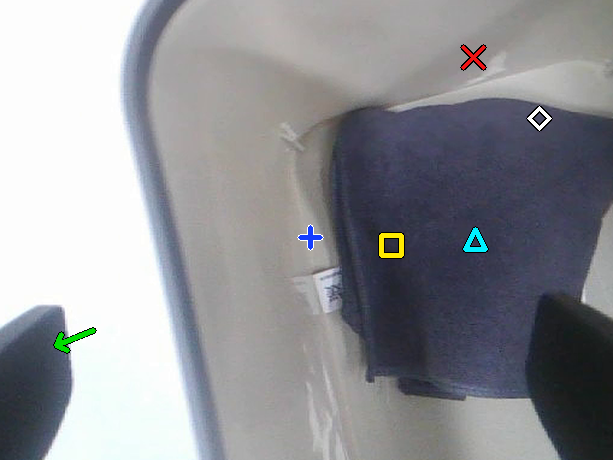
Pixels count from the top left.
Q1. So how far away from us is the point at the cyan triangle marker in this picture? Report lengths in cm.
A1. 33.7 centimeters

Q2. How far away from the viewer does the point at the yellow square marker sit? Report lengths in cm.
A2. 34.6 centimeters

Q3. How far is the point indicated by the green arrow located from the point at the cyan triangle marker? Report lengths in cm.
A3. 26.4 centimeters

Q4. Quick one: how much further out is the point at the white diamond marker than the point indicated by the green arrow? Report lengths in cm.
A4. 22.7 centimeters

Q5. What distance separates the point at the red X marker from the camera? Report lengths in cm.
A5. 32.0 centimeters

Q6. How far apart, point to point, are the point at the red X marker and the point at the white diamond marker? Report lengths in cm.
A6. 5.6 centimeters

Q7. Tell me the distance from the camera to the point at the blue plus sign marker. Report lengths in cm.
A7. 36.9 centimeters

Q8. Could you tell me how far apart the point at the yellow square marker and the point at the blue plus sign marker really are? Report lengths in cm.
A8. 5.1 centimeters

